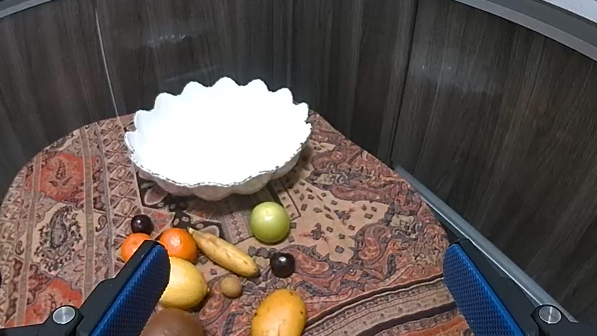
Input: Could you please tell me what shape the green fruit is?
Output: It is round.
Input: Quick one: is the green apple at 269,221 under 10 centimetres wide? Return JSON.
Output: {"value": true}
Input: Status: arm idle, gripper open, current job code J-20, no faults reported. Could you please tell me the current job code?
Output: The job code is J-20.
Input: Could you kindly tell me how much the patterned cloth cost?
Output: Sorry, the photo can't show that.
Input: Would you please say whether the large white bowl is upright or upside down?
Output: It is upright.
